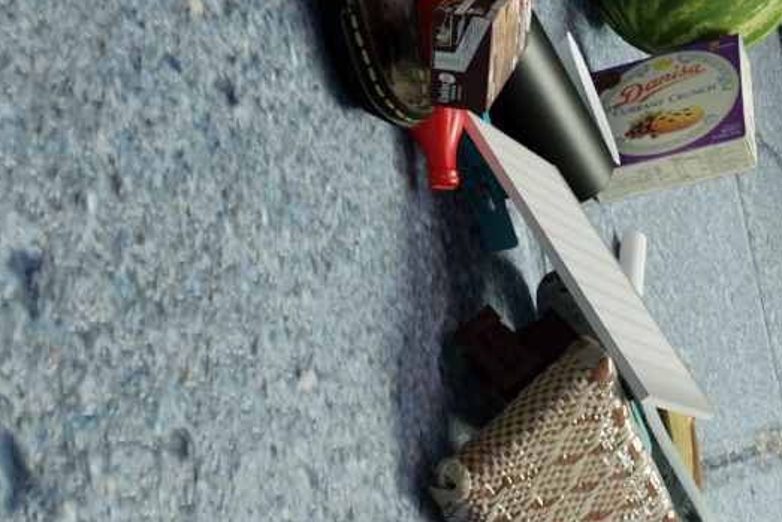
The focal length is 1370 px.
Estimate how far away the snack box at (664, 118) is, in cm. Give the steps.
Endpoints: (737, 36), (602, 201)
Real size ≈ 18.8 cm
Size in pixels = √((737 - 602)² + (201 - 36)²) = 213 px
Depth = focal length × real size / size in pixels = 1370 × 18.8 / 213 = 120.9 cm
